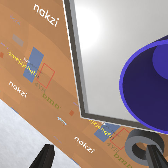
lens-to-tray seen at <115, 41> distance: 23.5 centimetres
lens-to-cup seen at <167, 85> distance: 21.2 centimetres
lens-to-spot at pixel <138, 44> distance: 22.3 centimetres
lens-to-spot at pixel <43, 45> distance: 29.3 centimetres
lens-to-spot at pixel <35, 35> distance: 29.2 centimetres
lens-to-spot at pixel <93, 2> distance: 22.6 centimetres
